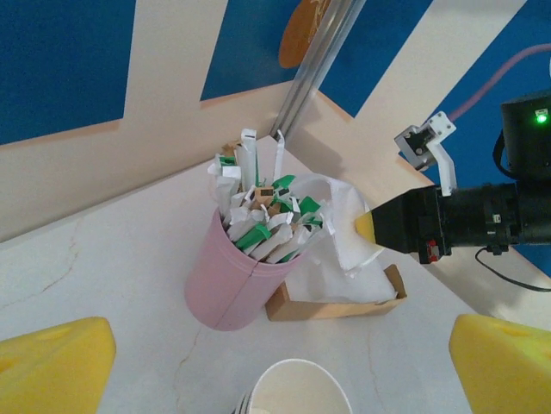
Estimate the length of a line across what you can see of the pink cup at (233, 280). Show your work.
Real size ≈ 9.0 cm
Endpoints: (197, 259), (266, 300)
Size in the image = √((266 − 197)² + (300 − 259)²) = 80 px
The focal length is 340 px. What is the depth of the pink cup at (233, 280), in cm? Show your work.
Distance = focal length × real size ÷ size in the image = 340 × 9.0 ÷ 80 = 38.2 cm
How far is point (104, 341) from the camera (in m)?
0.090
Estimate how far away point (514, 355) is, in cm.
6.9
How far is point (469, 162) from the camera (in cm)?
58.1
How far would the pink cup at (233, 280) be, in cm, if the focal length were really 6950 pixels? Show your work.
Distance = focal length × real size ÷ size in the image = 6950 × 9.0 ÷ 80 = 781.9 cm
